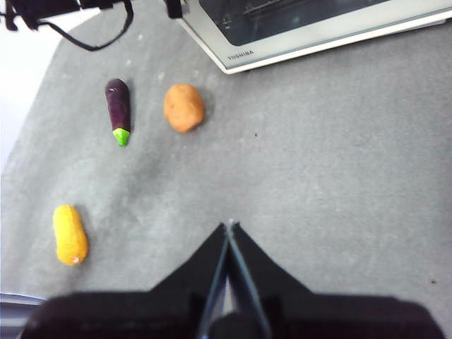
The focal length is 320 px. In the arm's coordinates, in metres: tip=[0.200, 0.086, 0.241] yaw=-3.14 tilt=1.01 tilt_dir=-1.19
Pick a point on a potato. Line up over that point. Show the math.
Potato: at (182, 105)
Where the gripper would land: (350, 303)
Offset right in the image ≈ -0.184 m
Offset up in the image ≈ 0.281 m
Image right, in the arm's axes = (cos(yaw), sin(yaw)) = (cos(-3.14), sin(-3.14)) = (-1.000, -0.002)
Image up, in the arm's axes = (-sin(yaw), cos(yaw)) = (0.002, -1.000)
Move = offset right × image right + offset up × image up = -0.184 × (-1.000, -0.002) + 0.281 × (0.002, -1.000) = (0.185, -0.281) m
Target = tip + move = (0.200, 0.086) + (0.185, -0.281) = (0.385, -0.195) m
Length of the move = √(0.185² + (-0.281)²) = 0.336 m
Lined up already (within 0.02 m)? 0.336 ≥ 0.02, so no
